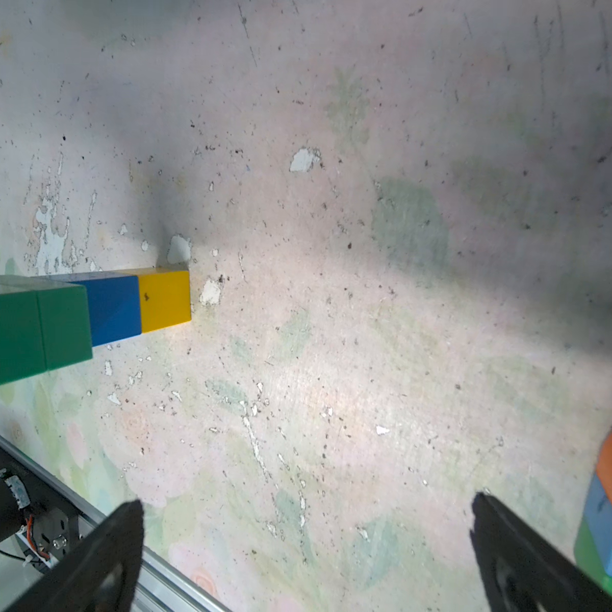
The side offset from the fingertips to the wide green brick seen at <7, 309> works out to 11.0 cm left.
From the look of it, the wide green brick seen at <7, 309> is 12.9 cm from the camera.
In the tool frame, the up-or-down offset from the tool line to the wide green brick seen at <7, 309> is 3.2 cm up.
